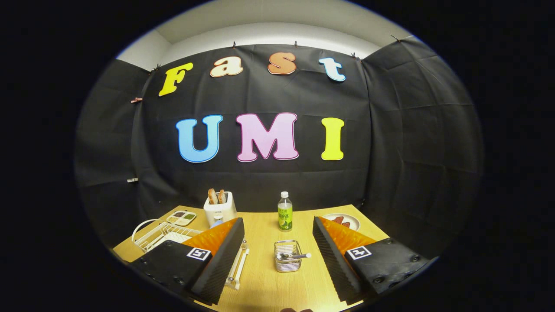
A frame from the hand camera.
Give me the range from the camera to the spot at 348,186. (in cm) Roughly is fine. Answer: 86 cm
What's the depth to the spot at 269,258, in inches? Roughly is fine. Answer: 15 in
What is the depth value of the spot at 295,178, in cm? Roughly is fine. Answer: 81 cm
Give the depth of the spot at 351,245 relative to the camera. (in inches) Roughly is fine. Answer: 3 in
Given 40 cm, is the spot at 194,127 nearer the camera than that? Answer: no
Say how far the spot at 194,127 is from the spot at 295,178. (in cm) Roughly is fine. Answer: 70 cm
